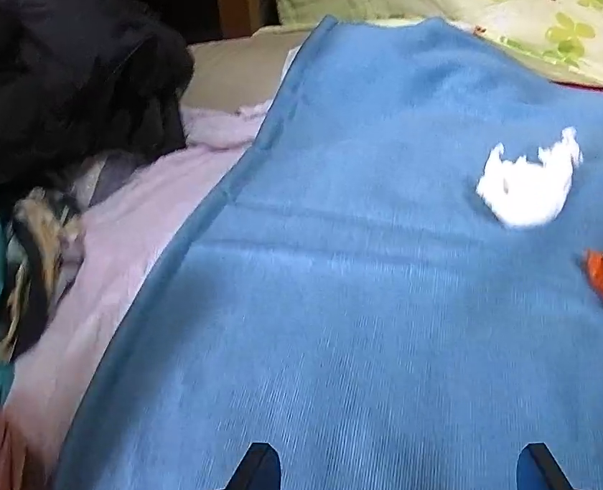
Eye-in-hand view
Query: Which is further off, the blue blanket at (382, 347) or the spot at (442, 97)?
Result: spot at (442, 97)
Query: So how far away from us is the crumpled white tissue in this picture in cm? Leave out the unit.
Result: 25.7
Query: Where along the depth axis is the spot at (364, 429), counting from the camera in cm? Leave out the unit.
Result: 17.3
